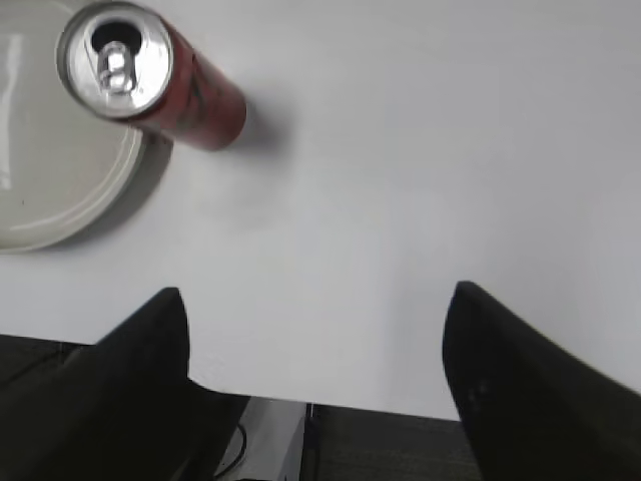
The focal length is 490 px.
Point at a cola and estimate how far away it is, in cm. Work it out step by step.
Position in the image: (161, 84)
Endpoints: (137, 125), (170, 25)
Apparent size = √((170 − 137)² + (125 − 25)²) = 105 px
Physical size ≈ 4.8 cm
Distance = focal length × physical size ÷ apparent size = 490 × 4.8 ÷ 105 = 22.4 cm
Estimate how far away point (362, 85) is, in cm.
35.3
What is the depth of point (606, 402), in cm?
7.2
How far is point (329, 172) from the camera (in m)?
0.36
